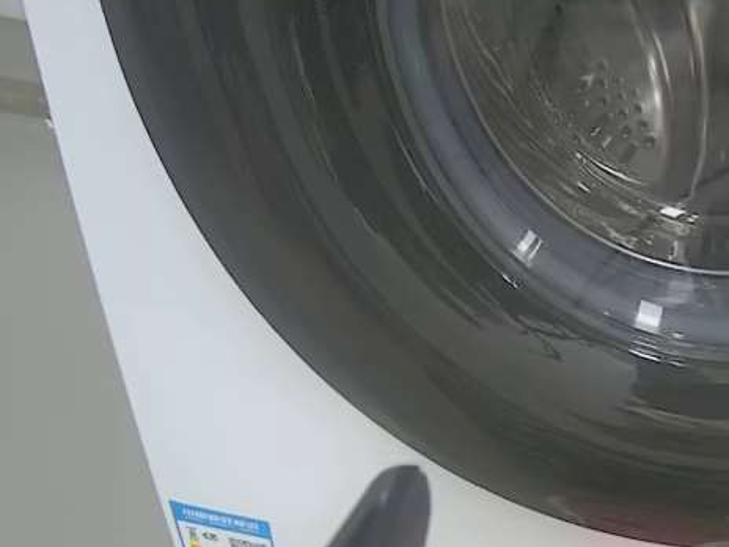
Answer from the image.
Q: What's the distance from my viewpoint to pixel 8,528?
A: 659 mm.
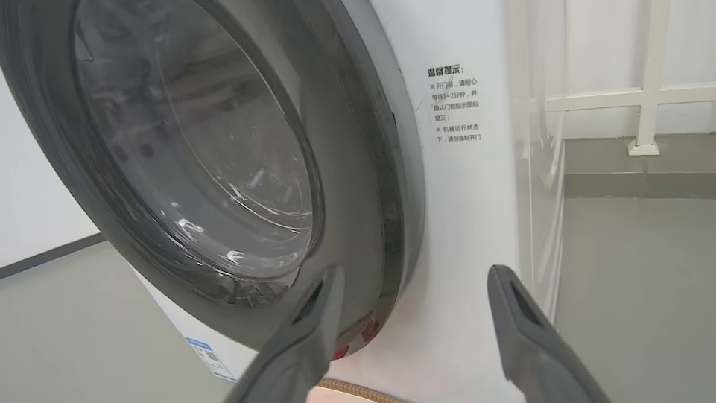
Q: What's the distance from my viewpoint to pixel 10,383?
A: 981 mm.
